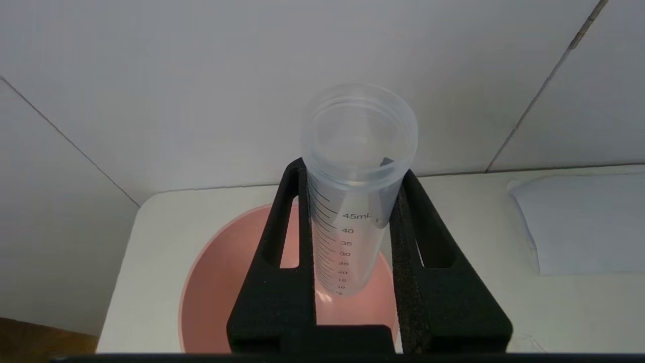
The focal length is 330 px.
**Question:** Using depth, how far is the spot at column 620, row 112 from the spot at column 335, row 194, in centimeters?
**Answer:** 33.0 cm

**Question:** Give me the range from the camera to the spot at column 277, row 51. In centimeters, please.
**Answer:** It's 22.1 cm away.

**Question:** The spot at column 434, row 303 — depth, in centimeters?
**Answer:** 6.8 cm or so.

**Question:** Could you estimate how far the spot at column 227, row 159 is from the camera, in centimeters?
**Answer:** Approximately 31.6 cm.

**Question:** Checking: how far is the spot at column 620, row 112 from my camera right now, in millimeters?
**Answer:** About 289 mm.

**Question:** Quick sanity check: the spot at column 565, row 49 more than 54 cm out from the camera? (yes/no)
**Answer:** No.

